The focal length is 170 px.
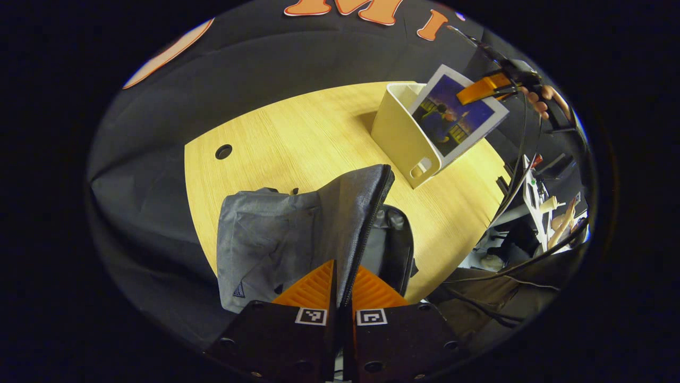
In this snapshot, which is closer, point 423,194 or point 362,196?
point 362,196

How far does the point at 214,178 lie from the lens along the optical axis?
37.2 cm

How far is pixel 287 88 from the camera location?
455mm

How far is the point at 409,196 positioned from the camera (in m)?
0.411

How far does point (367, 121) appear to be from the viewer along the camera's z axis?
501 millimetres

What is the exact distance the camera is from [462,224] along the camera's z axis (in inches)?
15.72

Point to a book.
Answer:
[456,119]

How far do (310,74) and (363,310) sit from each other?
65.6 centimetres

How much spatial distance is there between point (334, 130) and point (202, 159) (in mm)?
430

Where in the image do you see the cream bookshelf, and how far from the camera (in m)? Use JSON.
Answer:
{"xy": [401, 133], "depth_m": 0.358}

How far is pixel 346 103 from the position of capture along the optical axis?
20.73 inches

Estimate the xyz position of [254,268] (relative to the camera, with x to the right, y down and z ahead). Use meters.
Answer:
(-0.167, 0.163, 0.277)

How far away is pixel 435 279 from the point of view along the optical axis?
33.2cm

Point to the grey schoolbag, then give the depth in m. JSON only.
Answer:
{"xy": [276, 239], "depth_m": 0.311}

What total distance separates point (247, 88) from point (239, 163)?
27.2 centimetres

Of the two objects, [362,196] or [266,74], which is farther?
[266,74]

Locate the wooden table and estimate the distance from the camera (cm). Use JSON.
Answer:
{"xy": [297, 133], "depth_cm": 44.9}

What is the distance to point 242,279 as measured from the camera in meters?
0.260

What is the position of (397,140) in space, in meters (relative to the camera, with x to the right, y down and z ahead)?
(0.144, -0.156, 0.386)

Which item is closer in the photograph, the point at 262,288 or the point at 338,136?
the point at 262,288

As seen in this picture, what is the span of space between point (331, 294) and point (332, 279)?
0.018 meters
